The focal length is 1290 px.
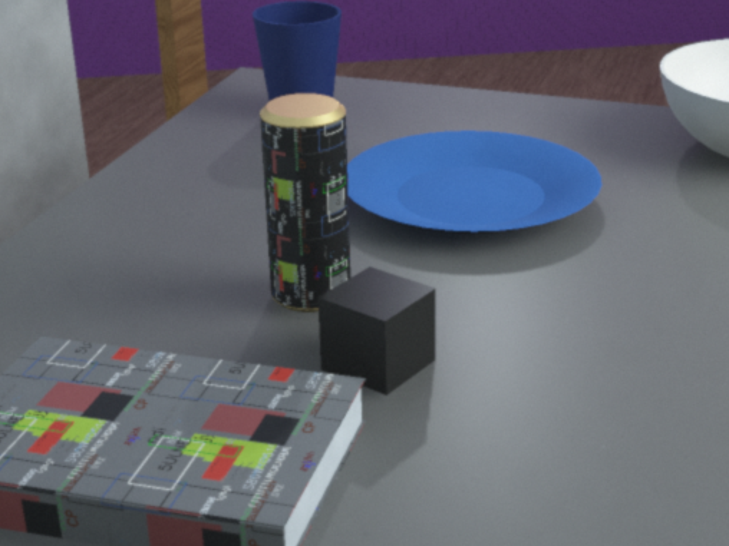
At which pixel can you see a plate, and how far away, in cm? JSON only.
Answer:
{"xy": [472, 181], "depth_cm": 102.3}

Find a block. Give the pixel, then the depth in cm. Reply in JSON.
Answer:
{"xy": [378, 328], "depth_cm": 73.4}

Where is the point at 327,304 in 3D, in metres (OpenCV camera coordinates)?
(-0.021, 0.018, 0.752)

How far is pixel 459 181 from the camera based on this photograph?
102.3 centimetres

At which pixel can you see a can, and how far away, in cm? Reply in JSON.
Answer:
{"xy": [306, 198], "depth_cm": 80.1}

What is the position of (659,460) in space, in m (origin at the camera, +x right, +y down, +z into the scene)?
(0.158, 0.101, 0.685)

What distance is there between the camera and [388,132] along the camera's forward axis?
1135 millimetres

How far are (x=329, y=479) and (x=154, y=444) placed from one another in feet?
0.300

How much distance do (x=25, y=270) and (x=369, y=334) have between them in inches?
11.56

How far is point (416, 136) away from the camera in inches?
42.19

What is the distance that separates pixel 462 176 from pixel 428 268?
0.158m

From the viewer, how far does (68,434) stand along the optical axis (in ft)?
2.203

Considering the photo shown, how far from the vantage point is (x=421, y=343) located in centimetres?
76.5

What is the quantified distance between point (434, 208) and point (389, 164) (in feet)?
0.259

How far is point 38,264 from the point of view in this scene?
915 mm

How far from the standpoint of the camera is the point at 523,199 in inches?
38.89

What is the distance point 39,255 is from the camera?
927mm
